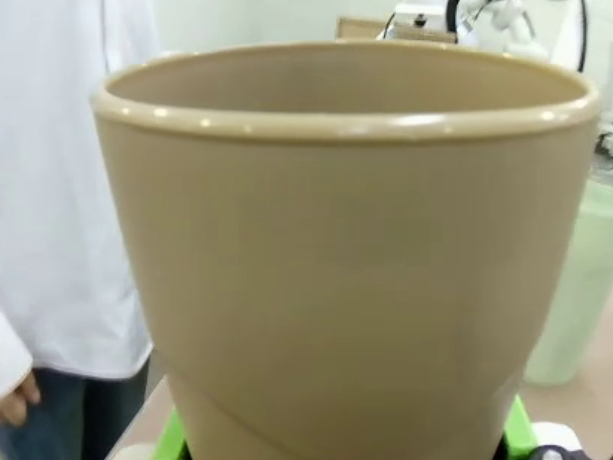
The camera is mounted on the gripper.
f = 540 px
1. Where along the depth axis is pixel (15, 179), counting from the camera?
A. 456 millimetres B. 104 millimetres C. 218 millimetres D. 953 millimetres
A. 456 millimetres
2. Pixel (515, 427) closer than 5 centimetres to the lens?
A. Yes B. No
B. No
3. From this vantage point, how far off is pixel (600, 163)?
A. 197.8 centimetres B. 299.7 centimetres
A. 197.8 centimetres
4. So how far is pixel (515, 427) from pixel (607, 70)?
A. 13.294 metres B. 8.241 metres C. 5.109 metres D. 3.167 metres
D. 3.167 metres
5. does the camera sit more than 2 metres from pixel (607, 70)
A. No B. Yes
B. Yes
